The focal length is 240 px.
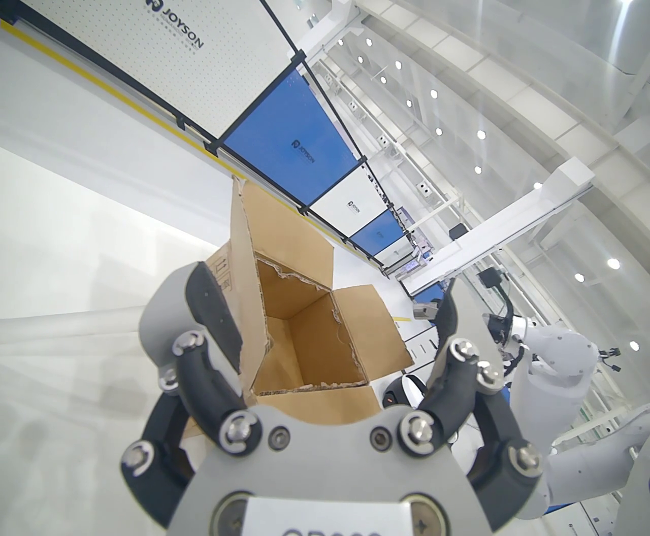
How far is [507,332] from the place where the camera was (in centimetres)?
43.8

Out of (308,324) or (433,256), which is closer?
(308,324)

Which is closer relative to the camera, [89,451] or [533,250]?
[89,451]

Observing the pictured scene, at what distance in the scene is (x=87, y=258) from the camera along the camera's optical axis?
0.344 metres

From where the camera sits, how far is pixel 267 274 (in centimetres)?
47.7

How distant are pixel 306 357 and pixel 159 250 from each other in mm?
393

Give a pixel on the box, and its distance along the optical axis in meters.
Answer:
(305, 349), 0.591 meters

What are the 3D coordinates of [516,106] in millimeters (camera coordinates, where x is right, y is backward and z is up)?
(3545, -4306, 3082)

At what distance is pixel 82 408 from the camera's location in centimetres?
25.5

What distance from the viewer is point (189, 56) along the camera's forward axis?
1.602m

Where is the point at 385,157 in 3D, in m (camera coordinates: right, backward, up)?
(1.494, -6.373, 2.944)

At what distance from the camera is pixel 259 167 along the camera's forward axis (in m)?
2.532

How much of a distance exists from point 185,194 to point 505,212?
5.657 m

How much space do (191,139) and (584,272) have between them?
23.664 ft

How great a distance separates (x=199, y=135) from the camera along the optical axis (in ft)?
6.945

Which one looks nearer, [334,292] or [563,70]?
[334,292]

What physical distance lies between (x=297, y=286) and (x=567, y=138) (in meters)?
5.952

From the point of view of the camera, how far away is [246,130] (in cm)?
218.1
